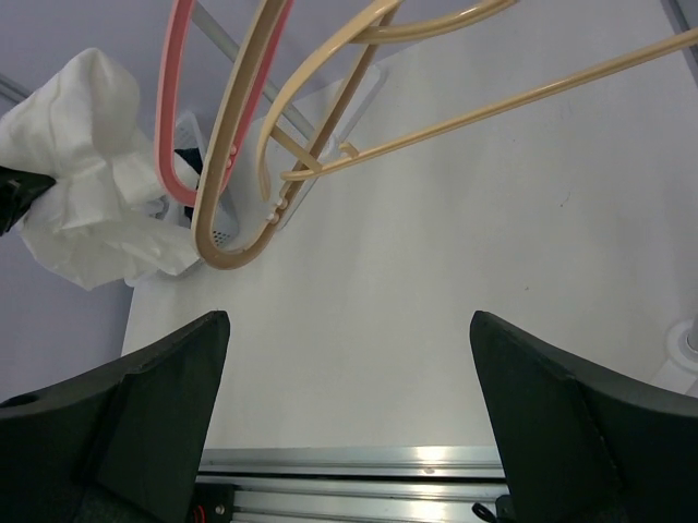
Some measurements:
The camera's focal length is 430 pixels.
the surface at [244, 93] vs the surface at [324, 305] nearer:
The surface at [244, 93].
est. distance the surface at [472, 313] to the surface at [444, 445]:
17.3 centimetres.
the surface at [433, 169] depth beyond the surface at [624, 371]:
21.9 centimetres.
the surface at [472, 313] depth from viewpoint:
57.4 centimetres.
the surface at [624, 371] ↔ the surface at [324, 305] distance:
42.3 centimetres.
